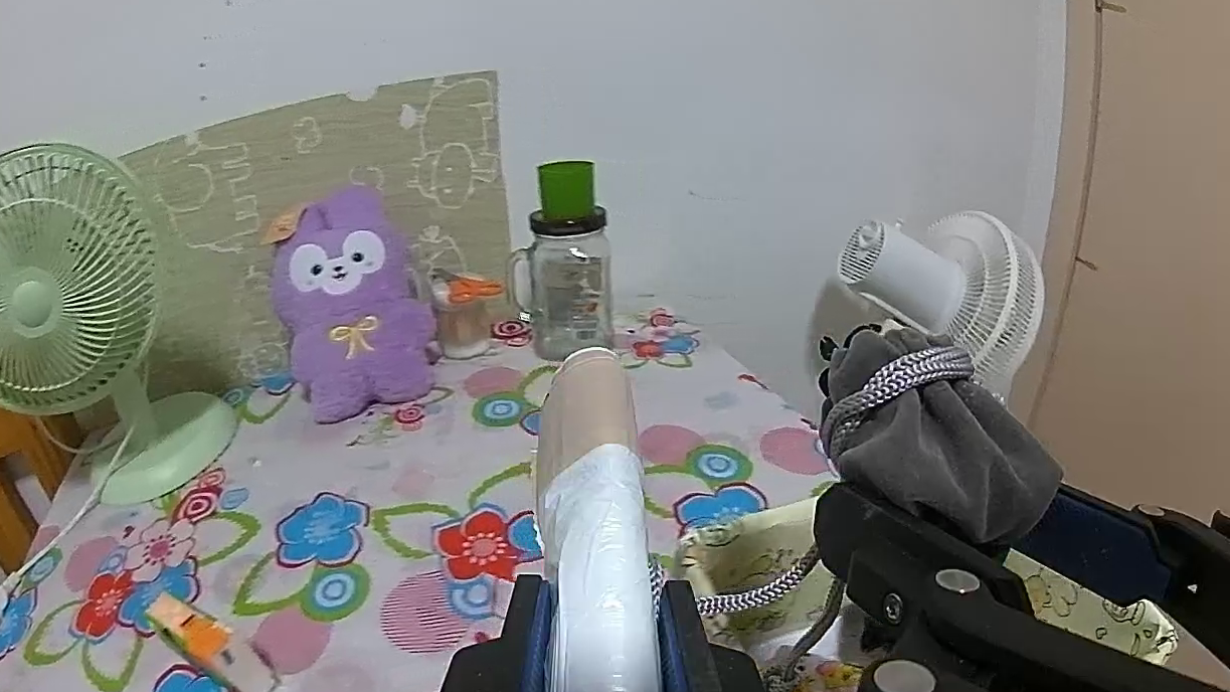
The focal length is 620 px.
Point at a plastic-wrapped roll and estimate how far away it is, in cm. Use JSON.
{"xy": [595, 537], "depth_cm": 11.8}
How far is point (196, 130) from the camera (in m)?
0.465
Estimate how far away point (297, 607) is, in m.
0.351
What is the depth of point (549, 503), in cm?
13.0
